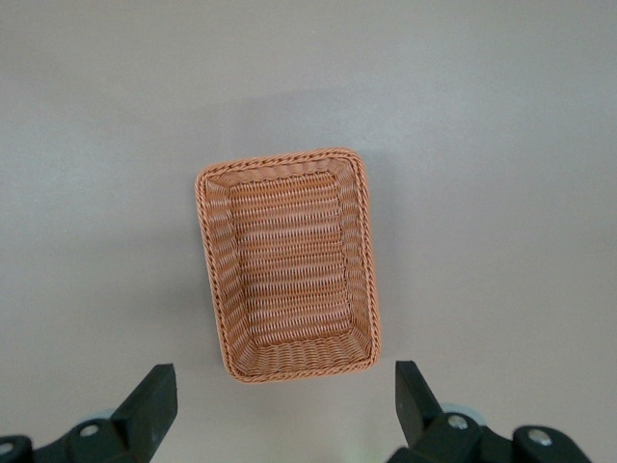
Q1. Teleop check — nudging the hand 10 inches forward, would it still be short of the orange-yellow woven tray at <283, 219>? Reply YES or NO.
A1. YES.

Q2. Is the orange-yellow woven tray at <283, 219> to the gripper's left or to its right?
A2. Left.

